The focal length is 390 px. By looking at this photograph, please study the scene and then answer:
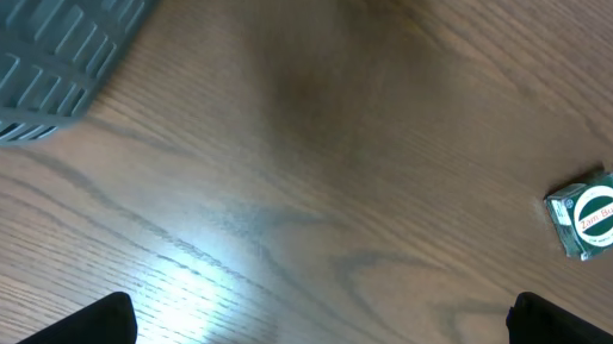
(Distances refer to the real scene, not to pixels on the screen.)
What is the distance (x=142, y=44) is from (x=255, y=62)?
92 millimetres

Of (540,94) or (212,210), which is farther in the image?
(540,94)

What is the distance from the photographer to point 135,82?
31.9 centimetres

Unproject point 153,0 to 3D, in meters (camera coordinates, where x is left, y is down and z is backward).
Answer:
(0.121, -0.136, -0.312)

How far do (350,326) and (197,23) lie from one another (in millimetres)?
292

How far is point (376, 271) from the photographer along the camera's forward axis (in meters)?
0.343

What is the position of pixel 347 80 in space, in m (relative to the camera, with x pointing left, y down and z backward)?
(-0.036, -0.080, -0.340)

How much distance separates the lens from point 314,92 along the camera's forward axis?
33.6 cm

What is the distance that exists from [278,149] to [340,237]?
0.094 m

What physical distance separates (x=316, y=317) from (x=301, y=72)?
0.214 metres

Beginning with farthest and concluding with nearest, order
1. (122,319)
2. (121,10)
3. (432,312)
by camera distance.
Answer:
(432,312) > (121,10) > (122,319)

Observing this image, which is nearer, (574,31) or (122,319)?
(122,319)

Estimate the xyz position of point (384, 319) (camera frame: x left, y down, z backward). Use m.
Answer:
(-0.070, 0.133, -0.343)

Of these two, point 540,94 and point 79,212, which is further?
point 540,94

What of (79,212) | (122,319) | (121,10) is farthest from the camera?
(79,212)

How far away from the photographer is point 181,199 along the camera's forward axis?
0.323m

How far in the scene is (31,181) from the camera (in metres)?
0.310

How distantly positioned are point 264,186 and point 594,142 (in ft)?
1.062

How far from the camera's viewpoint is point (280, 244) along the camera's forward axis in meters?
0.333

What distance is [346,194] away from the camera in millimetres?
339

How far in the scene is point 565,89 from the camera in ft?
1.198

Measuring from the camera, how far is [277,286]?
0.332 metres

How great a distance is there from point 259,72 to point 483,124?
21.0 cm
